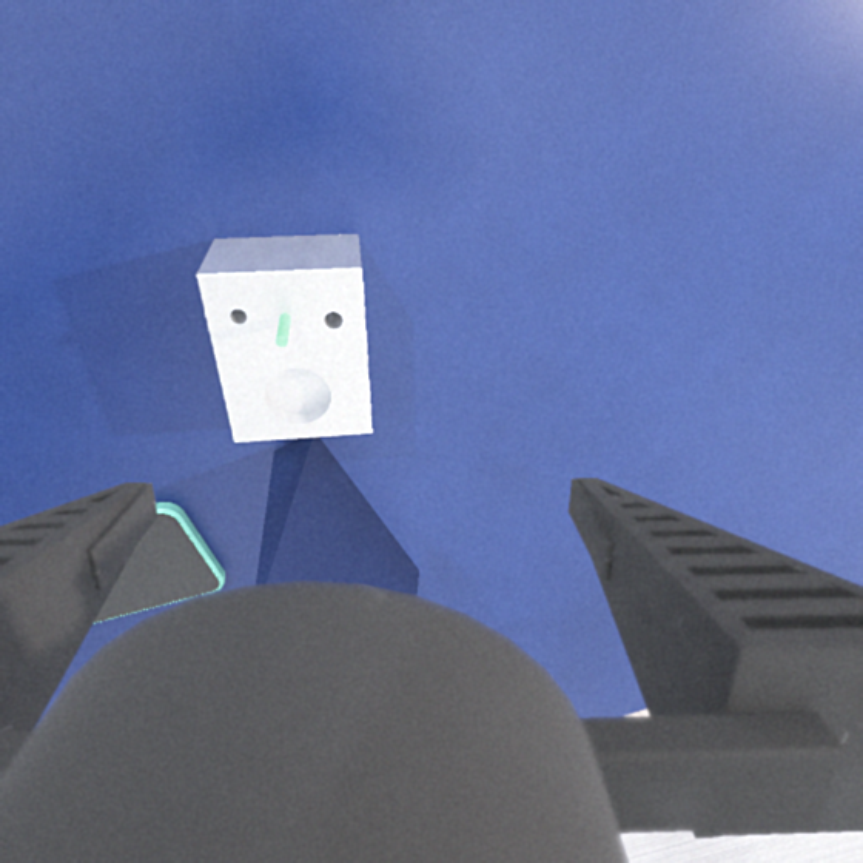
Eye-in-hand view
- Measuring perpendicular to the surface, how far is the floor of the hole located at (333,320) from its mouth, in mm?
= 14
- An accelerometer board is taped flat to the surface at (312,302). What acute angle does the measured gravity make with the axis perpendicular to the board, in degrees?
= 0
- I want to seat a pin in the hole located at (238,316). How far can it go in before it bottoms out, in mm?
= 10
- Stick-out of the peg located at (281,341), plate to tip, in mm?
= 19
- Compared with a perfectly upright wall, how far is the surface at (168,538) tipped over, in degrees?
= 90
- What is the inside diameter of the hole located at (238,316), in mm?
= 6
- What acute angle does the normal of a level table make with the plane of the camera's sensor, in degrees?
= 54
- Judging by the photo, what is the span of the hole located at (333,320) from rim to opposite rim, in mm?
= 8
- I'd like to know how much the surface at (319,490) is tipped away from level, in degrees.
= 78
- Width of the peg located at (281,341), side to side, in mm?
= 5
